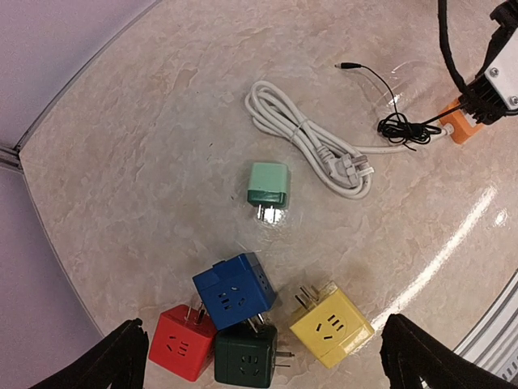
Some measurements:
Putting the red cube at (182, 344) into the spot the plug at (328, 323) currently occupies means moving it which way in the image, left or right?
Right.
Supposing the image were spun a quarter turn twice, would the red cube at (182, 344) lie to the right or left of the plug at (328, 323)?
Right.
